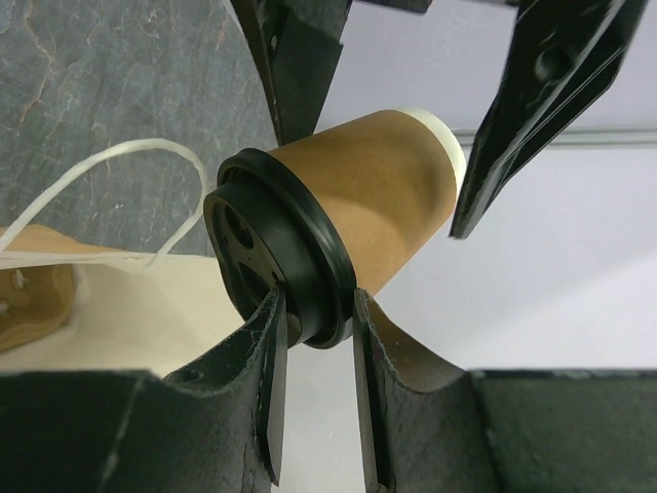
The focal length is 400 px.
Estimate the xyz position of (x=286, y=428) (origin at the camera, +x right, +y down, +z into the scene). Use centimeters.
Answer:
(-7.0, 31.8, 70.2)

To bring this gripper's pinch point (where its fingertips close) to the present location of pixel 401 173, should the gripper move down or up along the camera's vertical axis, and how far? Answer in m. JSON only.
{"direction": "up", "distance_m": 0.050}

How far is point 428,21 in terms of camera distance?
2.087 ft

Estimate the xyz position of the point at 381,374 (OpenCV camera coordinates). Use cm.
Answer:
(1.1, 2.5, 7.8)

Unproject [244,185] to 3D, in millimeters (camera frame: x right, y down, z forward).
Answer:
(-30, -23, 146)

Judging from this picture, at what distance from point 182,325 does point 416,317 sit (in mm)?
464

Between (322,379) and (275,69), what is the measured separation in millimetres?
636

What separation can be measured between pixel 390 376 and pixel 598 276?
696 millimetres

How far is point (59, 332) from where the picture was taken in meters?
0.419

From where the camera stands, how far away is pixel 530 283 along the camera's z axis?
666 millimetres

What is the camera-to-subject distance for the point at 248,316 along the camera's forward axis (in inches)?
7.38

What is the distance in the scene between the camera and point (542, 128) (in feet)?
0.483

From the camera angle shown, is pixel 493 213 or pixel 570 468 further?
pixel 493 213

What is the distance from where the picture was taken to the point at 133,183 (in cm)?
52.1

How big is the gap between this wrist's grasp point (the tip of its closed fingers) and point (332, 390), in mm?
601

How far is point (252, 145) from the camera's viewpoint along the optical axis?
721mm

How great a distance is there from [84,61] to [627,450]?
0.564 metres

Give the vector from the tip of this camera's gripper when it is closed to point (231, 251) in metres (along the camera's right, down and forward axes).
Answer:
(-0.039, -0.019, 0.023)

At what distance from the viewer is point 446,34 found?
647 millimetres

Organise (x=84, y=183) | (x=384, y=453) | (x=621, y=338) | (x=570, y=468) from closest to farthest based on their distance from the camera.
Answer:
1. (x=570, y=468)
2. (x=384, y=453)
3. (x=84, y=183)
4. (x=621, y=338)

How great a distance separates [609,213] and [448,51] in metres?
0.384

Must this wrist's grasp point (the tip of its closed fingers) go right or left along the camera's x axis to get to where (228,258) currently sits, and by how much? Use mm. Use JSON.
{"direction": "left", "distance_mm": 41}

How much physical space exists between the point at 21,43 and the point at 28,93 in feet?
0.156

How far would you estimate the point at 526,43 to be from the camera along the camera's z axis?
9.9 centimetres

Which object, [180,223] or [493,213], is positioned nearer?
[180,223]

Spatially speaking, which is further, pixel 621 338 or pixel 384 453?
pixel 621 338

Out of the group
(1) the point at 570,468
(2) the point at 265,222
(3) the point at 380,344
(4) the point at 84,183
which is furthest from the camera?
(4) the point at 84,183
